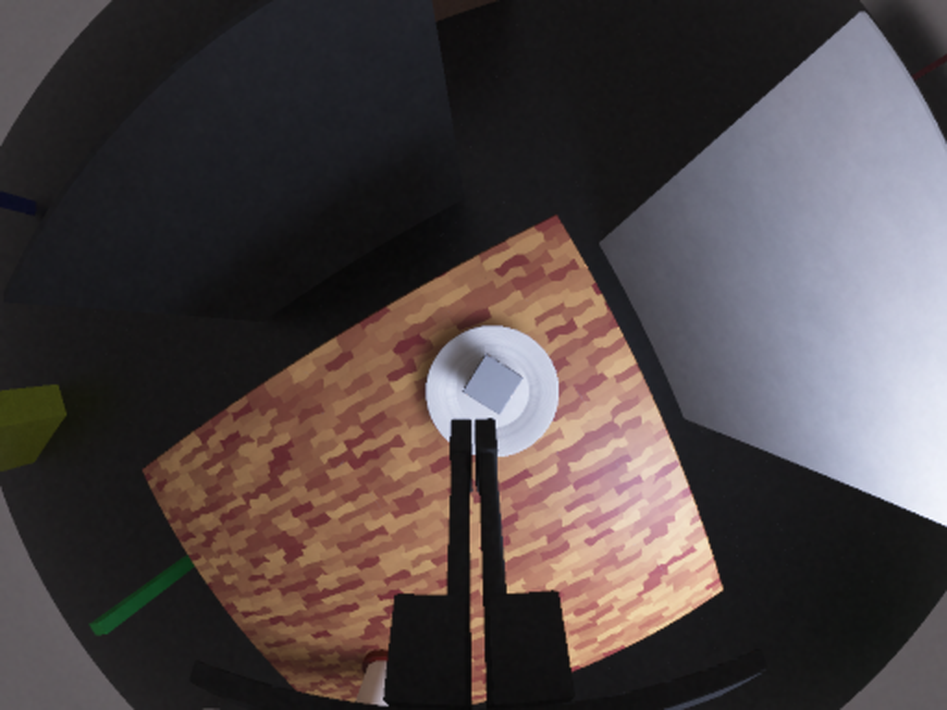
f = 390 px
My fingers vs the cube: how far apart, left to right? Tell me briefly.
Answer:
About 2.4 cm right.
Point (529, 368), relative to the gripper: left side or right side? Tell me briefly.
Answer:
Easy: right.
How far does the TCP still need to travel forward to reach the level of the plate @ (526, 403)? Tell me briefly.
Answer:
Estimated 27.6 cm.
How far forward along the tool axis does point (579, 374) sit relative to the gripper's fingertips? Tell me briefly.
Answer:
Around 29.3 cm forward.
